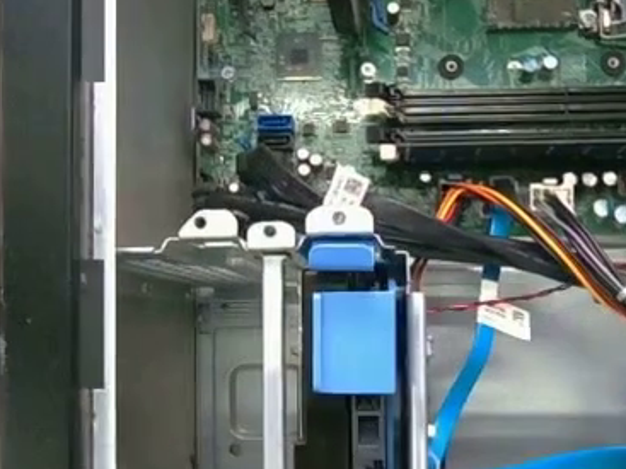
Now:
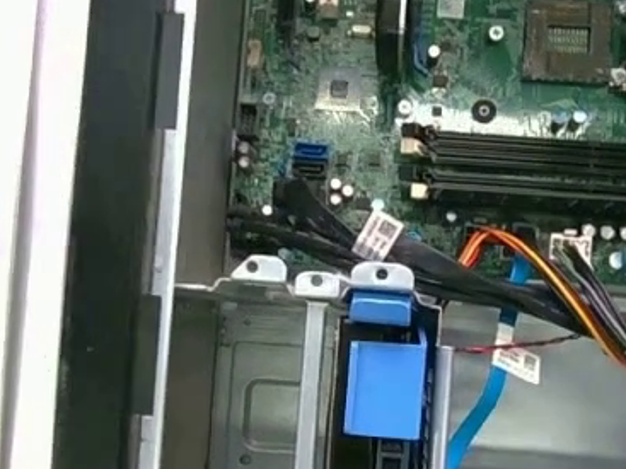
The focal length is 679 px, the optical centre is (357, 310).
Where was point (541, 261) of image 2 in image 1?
[520, 210]
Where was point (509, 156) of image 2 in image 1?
[479, 109]
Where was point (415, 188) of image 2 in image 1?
[384, 149]
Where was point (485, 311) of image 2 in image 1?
[468, 272]
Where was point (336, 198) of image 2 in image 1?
[305, 169]
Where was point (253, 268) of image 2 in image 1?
[201, 224]
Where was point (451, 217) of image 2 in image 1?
[425, 177]
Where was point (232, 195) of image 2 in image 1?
[198, 175]
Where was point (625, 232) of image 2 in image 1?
[608, 177]
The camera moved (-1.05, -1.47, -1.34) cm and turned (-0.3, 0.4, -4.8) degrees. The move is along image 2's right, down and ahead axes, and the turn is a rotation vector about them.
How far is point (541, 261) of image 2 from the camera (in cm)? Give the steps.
Match in image 1: (520, 210)
Lens distortion: small
Corrected for the turn = (520, 210) rotated by (0.3, -0.4, 4.8) degrees = (523, 220)
Parallax in y = 220 − 261 = -41 px
Pixels from centre = 220 − 310 = -90 px
Depth = (focal length × move down − pixels from centre × move ahead) ÷ parallax = (679 × (-1.47) − (-90) × (-1.34)) ÷ (-41) = (-998.13 − 120.6) ÷ (-41) = -1118.73 ÷ (-41) = 27.3 cm
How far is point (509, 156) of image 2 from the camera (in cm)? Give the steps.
Match in image 1: (479, 109)
Lens distortion: small
Corrected for the turn = (479, 109) rotated by (0.3, -0.4, 4.8) degrees = (491, 116)
Parallax in y = 116 − 156 = -40 px
Pixels from centre = 116 − 310 = -194 px
Depth = (focal length × move down − pixels from centre × move ahead) ÷ parallax = (679 × (-1.47) − (-194) × (-1.34)) ÷ (-40) = (-998.13 − 259.96) ÷ (-40) = -1258.09 ÷ (-40) = 31.5 cm
